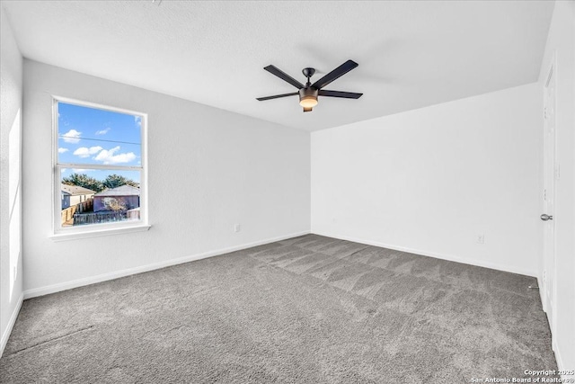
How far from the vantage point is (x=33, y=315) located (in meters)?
2.16

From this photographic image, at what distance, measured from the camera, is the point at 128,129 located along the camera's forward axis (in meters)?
3.18

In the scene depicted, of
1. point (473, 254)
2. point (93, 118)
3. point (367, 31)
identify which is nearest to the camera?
point (367, 31)

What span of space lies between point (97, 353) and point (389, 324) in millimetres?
2144

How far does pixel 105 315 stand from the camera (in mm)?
2182

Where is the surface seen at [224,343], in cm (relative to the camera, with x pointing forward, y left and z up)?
(179, 46, -109)

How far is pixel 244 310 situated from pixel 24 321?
1812mm

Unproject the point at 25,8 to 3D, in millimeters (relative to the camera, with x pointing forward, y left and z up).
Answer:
(1753, 1853, 1297)

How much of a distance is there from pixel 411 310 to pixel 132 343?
228cm

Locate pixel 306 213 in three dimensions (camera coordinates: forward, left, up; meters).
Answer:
(5.55, -0.43, -0.48)

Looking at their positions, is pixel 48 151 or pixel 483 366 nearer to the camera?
pixel 483 366

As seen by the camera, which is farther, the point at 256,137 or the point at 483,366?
the point at 256,137

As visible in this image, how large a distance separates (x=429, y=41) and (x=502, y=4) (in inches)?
19.6

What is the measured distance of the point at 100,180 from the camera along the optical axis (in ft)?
9.78

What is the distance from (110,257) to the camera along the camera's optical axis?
2.96 meters

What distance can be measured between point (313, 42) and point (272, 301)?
240cm

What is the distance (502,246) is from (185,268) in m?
4.19

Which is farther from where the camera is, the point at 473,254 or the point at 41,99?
the point at 473,254

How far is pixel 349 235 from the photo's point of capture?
489 cm

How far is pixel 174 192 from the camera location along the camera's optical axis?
11.4 ft

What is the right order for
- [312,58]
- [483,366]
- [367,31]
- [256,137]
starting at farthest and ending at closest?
[256,137], [312,58], [367,31], [483,366]

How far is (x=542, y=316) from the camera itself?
2092mm

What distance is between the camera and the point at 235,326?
6.56 feet
